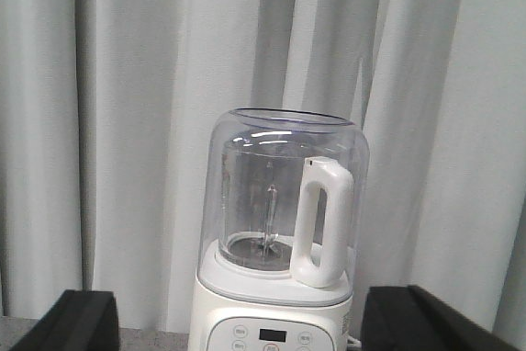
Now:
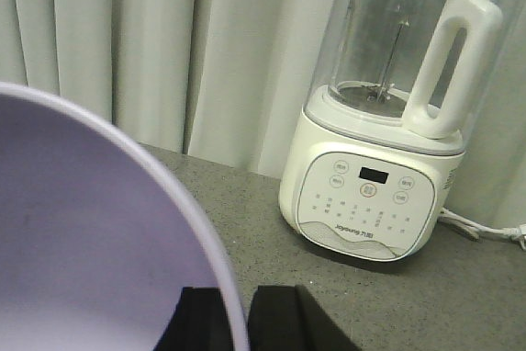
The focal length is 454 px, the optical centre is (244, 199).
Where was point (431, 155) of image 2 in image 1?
[322, 307]
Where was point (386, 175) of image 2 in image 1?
[284, 333]
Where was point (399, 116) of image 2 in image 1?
[287, 268]
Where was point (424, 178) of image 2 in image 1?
[320, 331]
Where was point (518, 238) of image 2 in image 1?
out of view
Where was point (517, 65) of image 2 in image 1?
[382, 201]
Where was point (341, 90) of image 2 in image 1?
[231, 247]
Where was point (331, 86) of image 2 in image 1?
[221, 245]
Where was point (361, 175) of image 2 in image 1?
[261, 337]
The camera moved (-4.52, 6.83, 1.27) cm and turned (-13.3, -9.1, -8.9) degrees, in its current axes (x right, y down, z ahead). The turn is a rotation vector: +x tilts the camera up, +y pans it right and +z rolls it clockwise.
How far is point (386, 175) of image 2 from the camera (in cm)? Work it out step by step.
Match in image 1: (284, 333)
Lens distortion: small
Corrected for the turn = (284, 333) rotated by (13.3, 9.1, 8.9) degrees = (342, 236)
Shift in y = 236 − 175 = 61 px
Pixels from centre = 236 − 199 = 37 px
Depth = (focal length × move down − pixels from centre × move ahead) ÷ shift = (454 × 6.83 − 37 × 1.27) ÷ 61 = (3100.82 − 46.99) ÷ 61 = 3053.83 ÷ 61 = 50.1 cm
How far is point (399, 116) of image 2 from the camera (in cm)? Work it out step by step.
Match in image 1: (287, 268)
Lens distortion: small
Corrected for the turn = (287, 268) rotated by (13.3, 9.1, 8.9) degrees = (357, 174)
Shift in y = 174 − 116 = 58 px
Pixels from centre = 174 − 199 = -25 px
Depth = (focal length × move down − pixels from centre × move ahead) ÷ shift = (454 × 6.83 − (-25) × 1.27) ÷ 58 = (3100.82 − (-31.75)) ÷ 58 = 3132.57 ÷ 58 = 54.0 cm
